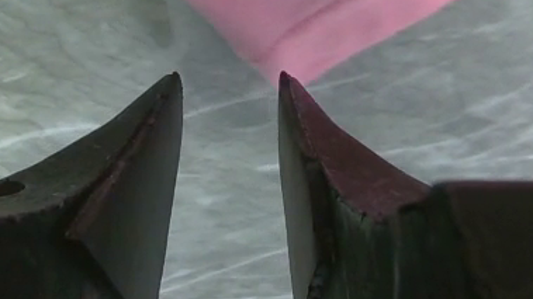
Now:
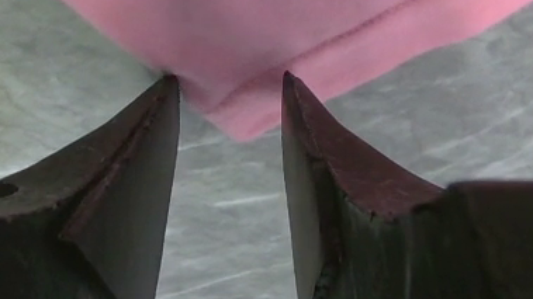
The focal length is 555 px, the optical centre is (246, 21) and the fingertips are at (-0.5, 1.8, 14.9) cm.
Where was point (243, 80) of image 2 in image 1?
[290, 24]
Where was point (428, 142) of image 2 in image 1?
[470, 99]
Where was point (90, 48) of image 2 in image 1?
out of view
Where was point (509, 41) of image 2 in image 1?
out of view
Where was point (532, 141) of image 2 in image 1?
out of view
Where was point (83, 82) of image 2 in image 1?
[133, 28]
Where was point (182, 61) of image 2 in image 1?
[229, 4]
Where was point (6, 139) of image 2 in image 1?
[57, 93]
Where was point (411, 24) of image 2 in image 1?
out of view
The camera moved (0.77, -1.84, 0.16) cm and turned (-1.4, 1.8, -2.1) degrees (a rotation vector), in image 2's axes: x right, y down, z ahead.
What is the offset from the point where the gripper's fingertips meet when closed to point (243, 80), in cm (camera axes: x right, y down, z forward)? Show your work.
Same point in image 1: (290, 24)
Lens distortion: small
Corrected for the turn = (290, 24) rotated by (1.4, -1.8, 2.1) degrees = (273, 12)
Shift in y = 12 - 80 = -68 px
Pixels from centre = 12 - 21 = -9 px
Depth = (focal length × move down - pixels from centre × move ahead) / shift = (555 × (-1.84) - (-9) × 0.16) / (-68) = (-1021.2 - (-1.44)) / (-68) = -1019.76 / (-68) = 15.0 cm
Right of the camera = (x - centre x) × depth / focal length = (243 - 246) × 15.0 / 555 = -0.1 cm
Down from the camera = (y - centre y) × depth / focal length = (80 - 21) × 15.0 / 555 = 1.6 cm
Offset = (right, down, depth) - fingertips = (-0.1, 1.6, 15.0) - (-0.5, 1.8, 14.9) = (0.4, -0.2, 0.1) cm
Between the fingers? yes
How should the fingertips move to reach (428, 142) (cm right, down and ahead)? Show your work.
Same point in image 1: (470, 99)
Lens distortion: small
Corrected for the turn = (470, 99) rotated by (1.4, -1.8, 2.1) degrees = (447, 92)
Shift in y = 92 - 142 = -50 px
Pixels from centre = 92 - 21 = 71 px
Depth = (focal length × move down - pixels from centre × move ahead) / shift = (555 × (-1.84) - 71 × 0.16) / (-50) = (-1021.2 - 11.36) / (-50) = -1032.56 / (-50) = 20.7 cm
Right of the camera = (x - centre x) × depth / focal length = (428 - 246) × 20.7 / 555 = 6.8 cm
Down from the camera = (y - centre y) × depth / focal length = (142 - 21) × 20.7 / 555 = 4.5 cm
Offset = (right, down, depth) - fingertips = (6.8, 4.5, 20.7) - (-0.5, 1.8, 14.9) = (7.3, 2.7, 5.8) cm
Between the fingers? no
